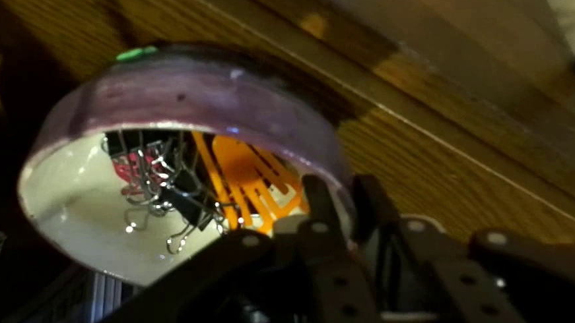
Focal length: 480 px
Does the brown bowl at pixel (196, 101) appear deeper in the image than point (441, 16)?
No
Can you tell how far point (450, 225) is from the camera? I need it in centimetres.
23.4
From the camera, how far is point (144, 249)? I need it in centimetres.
21.0
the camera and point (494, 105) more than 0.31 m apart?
No
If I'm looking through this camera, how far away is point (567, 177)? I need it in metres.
0.224
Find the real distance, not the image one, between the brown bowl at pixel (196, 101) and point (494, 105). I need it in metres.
0.122
